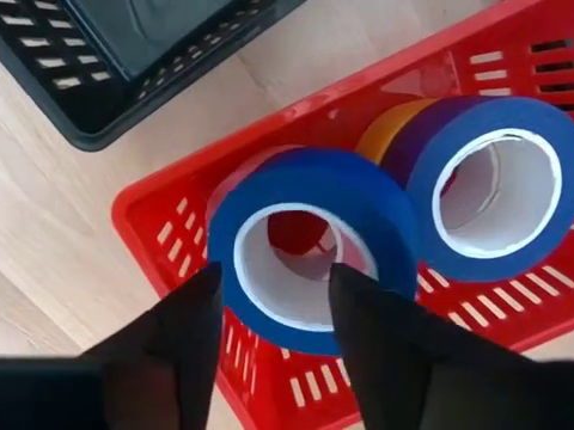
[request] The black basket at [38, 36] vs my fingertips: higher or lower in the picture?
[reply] The black basket at [38, 36] is higher in the picture.
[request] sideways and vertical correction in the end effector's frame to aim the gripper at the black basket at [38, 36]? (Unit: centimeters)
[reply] The gripper should go 7.2 cm to the left and 6.6 cm up.
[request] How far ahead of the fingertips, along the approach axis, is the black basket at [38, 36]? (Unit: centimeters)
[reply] I'd say 3.1 cm.
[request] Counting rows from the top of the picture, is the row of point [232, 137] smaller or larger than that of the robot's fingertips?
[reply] The row number is smaller for point [232, 137].
